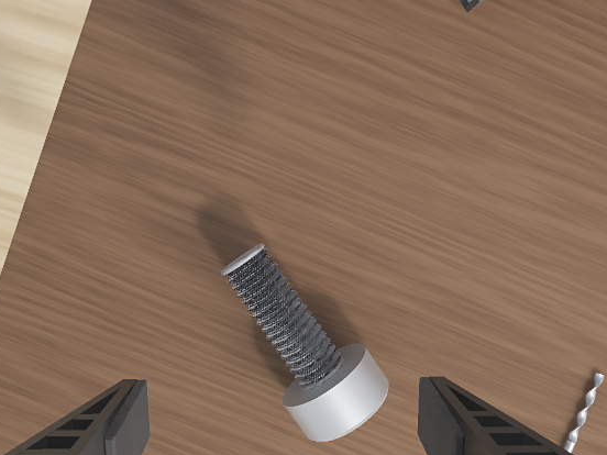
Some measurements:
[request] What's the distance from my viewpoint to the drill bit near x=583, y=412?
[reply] ~24.3 centimetres
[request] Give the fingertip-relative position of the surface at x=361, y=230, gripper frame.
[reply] Right by 3.1 centimetres; up by 2.7 centimetres; forward by 10.4 centimetres
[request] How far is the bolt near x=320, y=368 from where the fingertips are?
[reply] ~7.9 centimetres
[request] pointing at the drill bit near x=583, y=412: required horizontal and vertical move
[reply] Right by 12.2 centimetres; down by 4.6 centimetres
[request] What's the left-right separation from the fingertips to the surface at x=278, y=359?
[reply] Left by 0.1 centimetres
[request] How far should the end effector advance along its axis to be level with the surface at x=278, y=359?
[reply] ~10.3 centimetres
